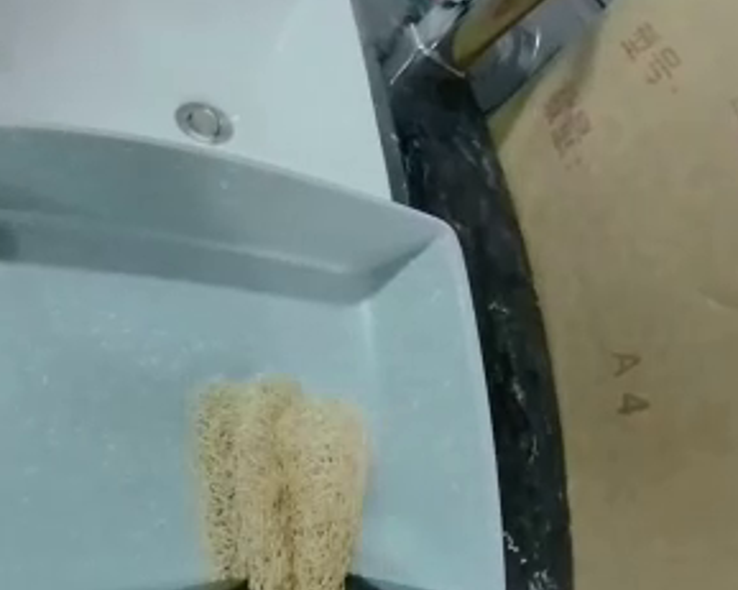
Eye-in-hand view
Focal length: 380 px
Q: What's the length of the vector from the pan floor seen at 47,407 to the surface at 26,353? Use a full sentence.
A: The 3D distance between the pan floor seen at 47,407 and the surface at 26,353 comes to 1.8 cm.
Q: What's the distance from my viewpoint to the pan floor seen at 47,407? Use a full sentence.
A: Relative to the camera, the pan floor seen at 47,407 sits at a depth of 8.4 cm.
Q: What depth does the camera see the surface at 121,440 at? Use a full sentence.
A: The surface at 121,440 lies at roughly 9.3 cm from the camera.
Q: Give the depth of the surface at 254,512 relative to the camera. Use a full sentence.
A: The surface at 254,512 has a depth from the camera of 9.0 cm.
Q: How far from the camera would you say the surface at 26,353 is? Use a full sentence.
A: The surface at 26,353 lies at roughly 8.6 cm from the camera.
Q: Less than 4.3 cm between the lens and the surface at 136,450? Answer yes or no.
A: no
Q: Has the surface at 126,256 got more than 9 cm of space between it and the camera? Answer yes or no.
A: yes
